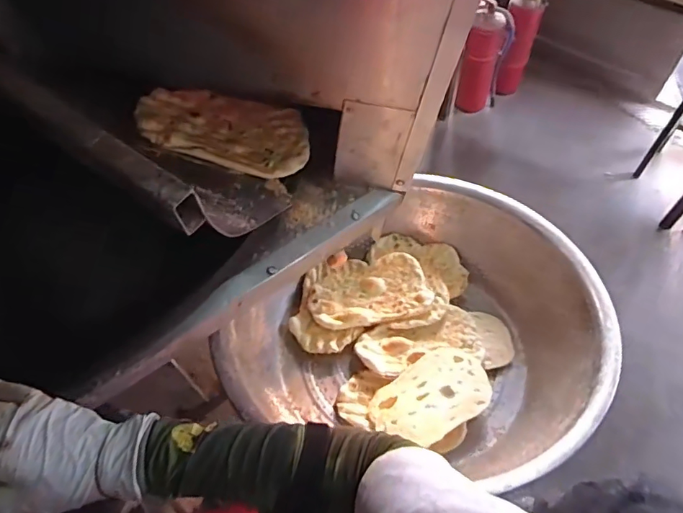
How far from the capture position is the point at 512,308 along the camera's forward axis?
1024mm

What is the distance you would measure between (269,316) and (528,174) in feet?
4.958

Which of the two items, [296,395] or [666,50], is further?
[666,50]

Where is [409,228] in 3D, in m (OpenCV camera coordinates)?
(0.159, -0.065, 1.134)

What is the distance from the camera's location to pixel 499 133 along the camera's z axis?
2.129 metres

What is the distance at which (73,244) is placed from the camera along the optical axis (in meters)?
0.620

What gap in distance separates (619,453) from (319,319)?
1.073 meters

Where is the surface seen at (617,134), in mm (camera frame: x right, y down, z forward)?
(1133, -502, 2003)

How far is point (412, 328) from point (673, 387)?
40.20 inches

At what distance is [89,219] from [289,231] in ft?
0.879

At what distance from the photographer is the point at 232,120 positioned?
0.727 metres

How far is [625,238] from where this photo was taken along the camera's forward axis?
1.903 m

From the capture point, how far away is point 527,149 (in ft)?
6.874

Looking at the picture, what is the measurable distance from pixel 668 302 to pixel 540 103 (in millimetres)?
980

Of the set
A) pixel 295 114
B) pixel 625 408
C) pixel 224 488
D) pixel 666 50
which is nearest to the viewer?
pixel 224 488

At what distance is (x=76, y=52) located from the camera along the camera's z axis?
614 mm

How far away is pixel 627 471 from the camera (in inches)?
55.38

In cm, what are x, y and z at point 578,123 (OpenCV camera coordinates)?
(99.5, -55.9, 204.9)

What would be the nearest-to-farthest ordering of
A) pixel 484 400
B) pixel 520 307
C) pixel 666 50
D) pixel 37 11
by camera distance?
1. pixel 37 11
2. pixel 484 400
3. pixel 520 307
4. pixel 666 50

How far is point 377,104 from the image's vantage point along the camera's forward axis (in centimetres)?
62.3

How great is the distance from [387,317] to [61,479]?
2.315 ft

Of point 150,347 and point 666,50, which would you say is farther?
point 666,50

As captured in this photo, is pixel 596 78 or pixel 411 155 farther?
pixel 596 78
